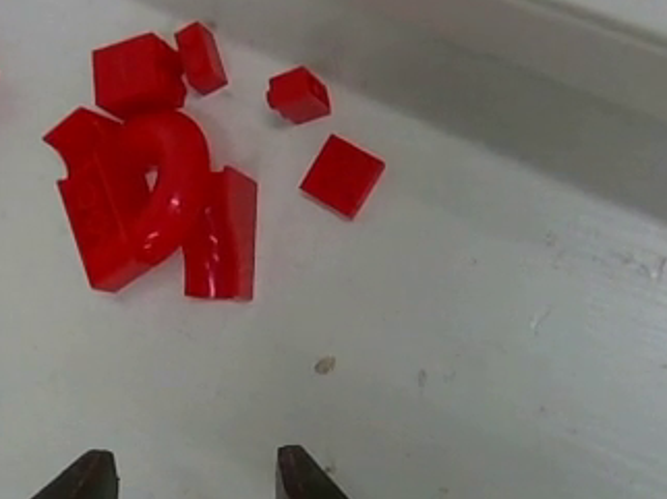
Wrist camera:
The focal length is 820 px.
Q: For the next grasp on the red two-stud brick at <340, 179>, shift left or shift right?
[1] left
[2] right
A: 2
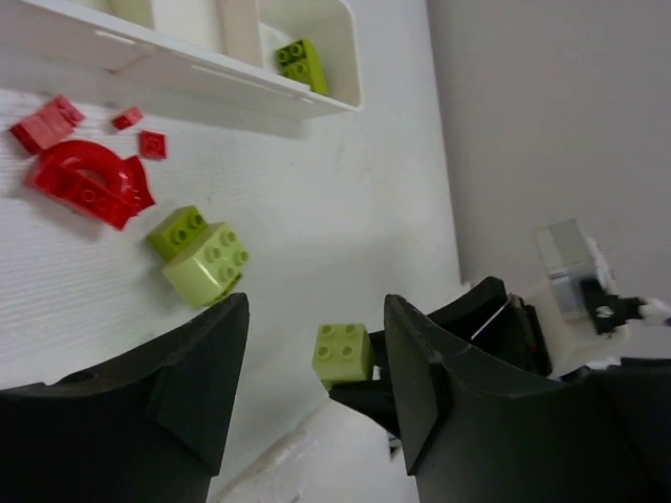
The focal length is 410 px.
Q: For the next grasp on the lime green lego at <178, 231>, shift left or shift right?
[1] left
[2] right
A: 1
